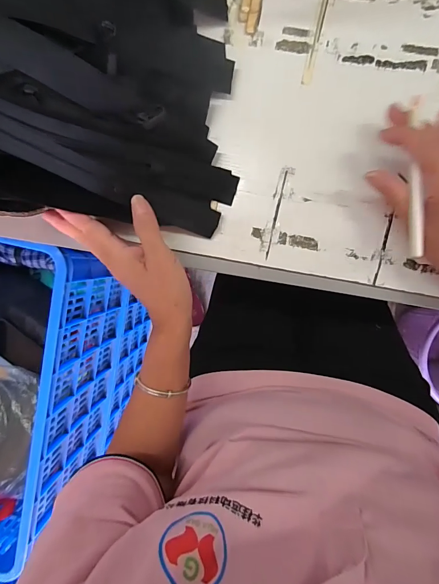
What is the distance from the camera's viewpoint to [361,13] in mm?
332

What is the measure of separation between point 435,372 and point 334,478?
0.957m

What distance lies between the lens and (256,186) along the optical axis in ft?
1.175

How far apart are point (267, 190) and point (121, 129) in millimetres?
153

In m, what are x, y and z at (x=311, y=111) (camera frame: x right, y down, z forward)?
(0.094, -0.183, 0.345)

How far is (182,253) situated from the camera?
37.1 cm

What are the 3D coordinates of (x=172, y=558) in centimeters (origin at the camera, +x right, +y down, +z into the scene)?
(-2.8, 16.0, 20.4)

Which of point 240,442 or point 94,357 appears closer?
point 240,442

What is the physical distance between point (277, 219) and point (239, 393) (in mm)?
232

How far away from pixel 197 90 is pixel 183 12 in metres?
0.076

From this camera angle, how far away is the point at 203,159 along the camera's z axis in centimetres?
34.1

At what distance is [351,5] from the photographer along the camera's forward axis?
0.332 m

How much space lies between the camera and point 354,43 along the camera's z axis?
33.5 cm

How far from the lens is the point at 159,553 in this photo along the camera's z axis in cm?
20.6

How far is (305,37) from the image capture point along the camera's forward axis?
0.338 meters

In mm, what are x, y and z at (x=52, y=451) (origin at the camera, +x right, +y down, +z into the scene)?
(-318, 304, 645)

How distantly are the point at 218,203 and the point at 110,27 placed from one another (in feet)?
0.570

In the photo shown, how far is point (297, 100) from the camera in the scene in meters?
0.346

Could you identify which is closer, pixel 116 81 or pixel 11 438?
pixel 116 81

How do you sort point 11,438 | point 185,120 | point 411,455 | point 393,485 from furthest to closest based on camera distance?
point 11,438, point 411,455, point 185,120, point 393,485

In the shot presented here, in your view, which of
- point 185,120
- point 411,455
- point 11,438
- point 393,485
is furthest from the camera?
point 11,438

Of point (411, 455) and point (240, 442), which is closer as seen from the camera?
point (240, 442)

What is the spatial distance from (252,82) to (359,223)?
182 mm
